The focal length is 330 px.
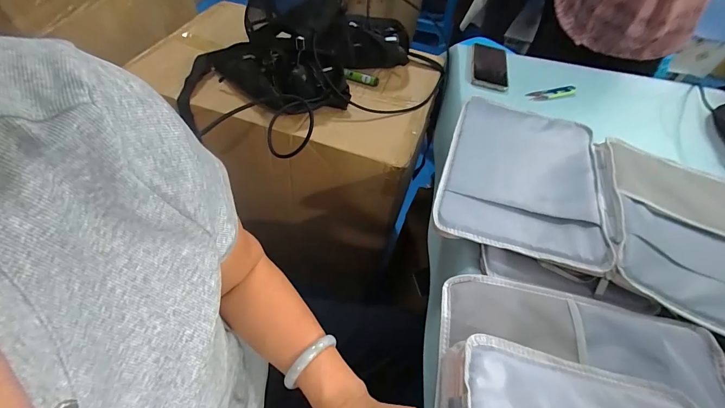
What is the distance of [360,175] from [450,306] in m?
0.303

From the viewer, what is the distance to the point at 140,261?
0.196 metres

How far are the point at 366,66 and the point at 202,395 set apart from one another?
2.284 ft

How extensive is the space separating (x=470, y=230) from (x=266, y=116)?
411 millimetres

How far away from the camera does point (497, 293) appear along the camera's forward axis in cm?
39.5

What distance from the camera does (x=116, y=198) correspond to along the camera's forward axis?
0.176 meters

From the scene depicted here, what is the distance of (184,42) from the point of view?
69.9cm

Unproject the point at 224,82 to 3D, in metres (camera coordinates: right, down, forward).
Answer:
(-0.272, -0.241, 0.655)

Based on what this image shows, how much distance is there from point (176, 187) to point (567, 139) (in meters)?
0.571

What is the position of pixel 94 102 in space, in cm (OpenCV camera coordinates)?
(-13.1, -5.0, 16.2)

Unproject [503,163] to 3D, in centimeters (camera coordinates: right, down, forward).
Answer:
(22.2, -6.5, 52.1)

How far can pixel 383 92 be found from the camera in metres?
0.714

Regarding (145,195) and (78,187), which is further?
(145,195)

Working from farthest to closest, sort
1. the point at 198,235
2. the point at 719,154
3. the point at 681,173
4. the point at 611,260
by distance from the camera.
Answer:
the point at 719,154
the point at 681,173
the point at 611,260
the point at 198,235

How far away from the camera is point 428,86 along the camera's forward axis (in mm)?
709

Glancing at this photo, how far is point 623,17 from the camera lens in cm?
83.5

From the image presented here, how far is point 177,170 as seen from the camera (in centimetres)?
20.1

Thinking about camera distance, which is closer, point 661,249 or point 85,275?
point 85,275

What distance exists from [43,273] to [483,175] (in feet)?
1.601

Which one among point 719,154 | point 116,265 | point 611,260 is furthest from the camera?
point 719,154

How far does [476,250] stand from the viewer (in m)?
0.449

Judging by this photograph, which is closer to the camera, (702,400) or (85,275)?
(85,275)

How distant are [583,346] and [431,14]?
7.710ft
